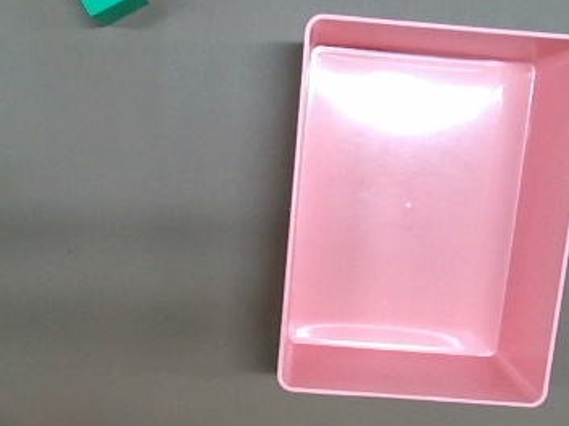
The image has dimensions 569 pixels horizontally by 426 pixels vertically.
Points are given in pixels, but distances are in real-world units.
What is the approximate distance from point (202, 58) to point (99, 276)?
0.243 m

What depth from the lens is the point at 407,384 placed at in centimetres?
57.1

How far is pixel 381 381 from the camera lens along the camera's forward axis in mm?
574

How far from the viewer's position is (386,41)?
1.878 feet

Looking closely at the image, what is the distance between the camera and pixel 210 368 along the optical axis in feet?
2.135

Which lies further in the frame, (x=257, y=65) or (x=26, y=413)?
(x=26, y=413)

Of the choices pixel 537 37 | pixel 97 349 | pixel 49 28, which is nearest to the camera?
pixel 537 37

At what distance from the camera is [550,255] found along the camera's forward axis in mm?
566

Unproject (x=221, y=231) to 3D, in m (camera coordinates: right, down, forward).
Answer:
(-0.064, 0.019, 0.633)

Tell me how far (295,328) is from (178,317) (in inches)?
4.83

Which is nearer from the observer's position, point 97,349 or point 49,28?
point 49,28

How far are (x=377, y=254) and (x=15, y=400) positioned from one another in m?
0.415

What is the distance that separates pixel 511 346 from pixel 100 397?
429mm

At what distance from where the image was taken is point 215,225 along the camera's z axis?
24.86 inches

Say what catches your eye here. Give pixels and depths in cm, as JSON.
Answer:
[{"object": "pink tray", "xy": [561, 218], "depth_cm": 55.0}]

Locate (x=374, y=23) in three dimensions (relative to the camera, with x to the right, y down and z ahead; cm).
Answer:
(7.3, -15.4, 51.4)

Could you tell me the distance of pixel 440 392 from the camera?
563 millimetres

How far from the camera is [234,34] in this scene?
609mm
